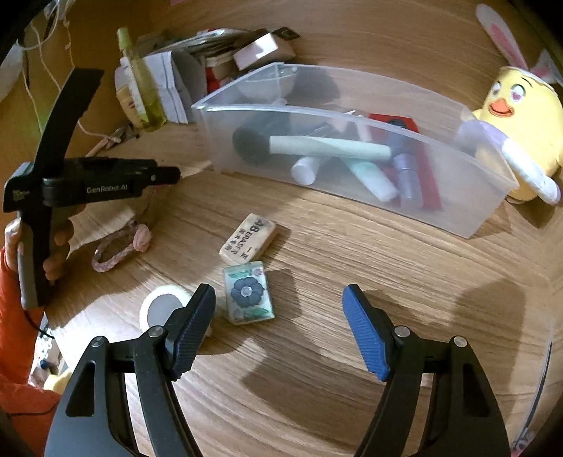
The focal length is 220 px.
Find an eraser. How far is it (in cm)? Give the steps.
Position in the image: (248, 237)
Edge pixels: (235, 230), (264, 252)
Apparent size = √((264 − 235)² + (252 − 230)²) = 36 px
True size ≈ 2.6 cm
Depth = focal length × true size / apparent size = 220 × 2.6 / 36 = 15.9 cm
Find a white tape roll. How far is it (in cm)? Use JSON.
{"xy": [162, 309], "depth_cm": 10.6}
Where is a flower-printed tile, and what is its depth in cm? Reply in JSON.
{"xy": [248, 295], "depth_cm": 12.0}
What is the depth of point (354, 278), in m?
0.133
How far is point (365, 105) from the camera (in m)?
0.224
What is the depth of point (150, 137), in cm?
30.0
